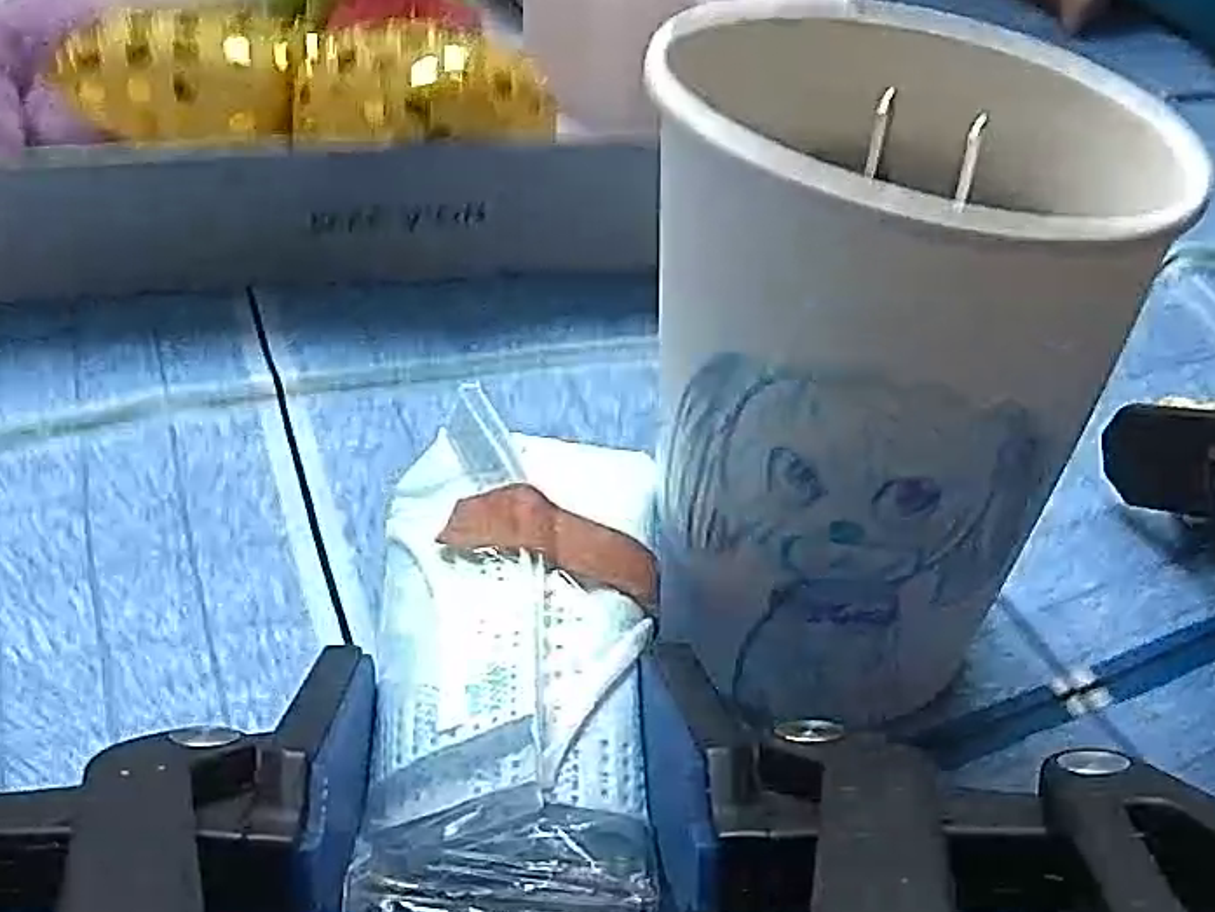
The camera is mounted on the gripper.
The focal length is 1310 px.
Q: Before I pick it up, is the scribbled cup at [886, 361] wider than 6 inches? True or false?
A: false
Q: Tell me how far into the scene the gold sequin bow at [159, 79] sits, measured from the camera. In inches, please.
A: ~11.2 inches
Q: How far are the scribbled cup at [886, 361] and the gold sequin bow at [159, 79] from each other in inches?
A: ~7.6 inches
